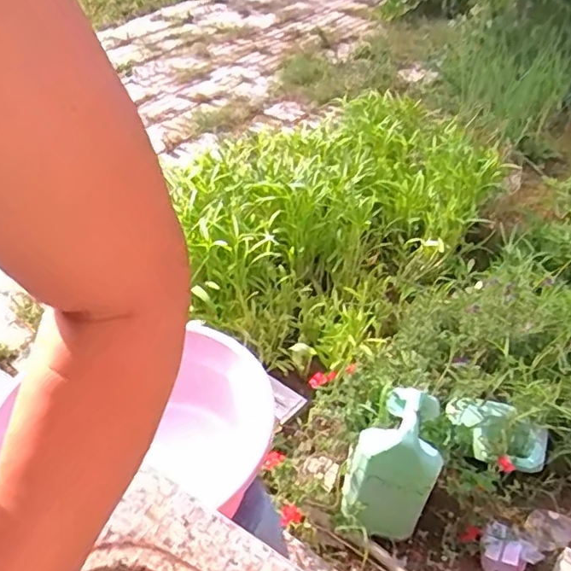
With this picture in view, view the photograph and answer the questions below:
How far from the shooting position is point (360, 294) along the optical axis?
1.609m

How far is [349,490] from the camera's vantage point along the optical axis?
119.4 centimetres

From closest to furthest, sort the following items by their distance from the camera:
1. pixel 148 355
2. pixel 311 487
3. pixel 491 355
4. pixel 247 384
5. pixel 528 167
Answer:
pixel 148 355
pixel 247 384
pixel 311 487
pixel 491 355
pixel 528 167

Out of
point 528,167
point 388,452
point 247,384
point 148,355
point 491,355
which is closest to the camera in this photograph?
point 148,355

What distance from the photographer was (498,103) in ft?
8.391

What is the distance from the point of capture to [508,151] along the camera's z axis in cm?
252.8

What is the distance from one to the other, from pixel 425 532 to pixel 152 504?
0.998 metres

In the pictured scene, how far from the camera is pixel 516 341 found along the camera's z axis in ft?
4.589

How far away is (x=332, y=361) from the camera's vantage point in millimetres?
1461

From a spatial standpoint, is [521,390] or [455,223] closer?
[521,390]

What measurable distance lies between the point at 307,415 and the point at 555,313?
656 mm

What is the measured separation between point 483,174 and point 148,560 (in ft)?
5.694

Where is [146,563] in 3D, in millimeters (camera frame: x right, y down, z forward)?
(-92, 184, 384)

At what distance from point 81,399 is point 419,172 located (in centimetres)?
184.8

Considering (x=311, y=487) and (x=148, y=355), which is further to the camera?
(x=311, y=487)

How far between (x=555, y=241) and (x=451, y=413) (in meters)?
0.799

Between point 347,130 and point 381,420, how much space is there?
1.526 m

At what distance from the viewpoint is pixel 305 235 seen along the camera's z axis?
175.0cm

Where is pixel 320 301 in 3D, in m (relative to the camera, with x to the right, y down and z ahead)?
(0.100, 0.046, 1.651)

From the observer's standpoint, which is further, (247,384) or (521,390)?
(521,390)

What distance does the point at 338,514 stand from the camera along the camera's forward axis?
121.9 centimetres

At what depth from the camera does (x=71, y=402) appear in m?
0.286

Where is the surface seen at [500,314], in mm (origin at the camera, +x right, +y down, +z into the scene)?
(527, 71, 1410)
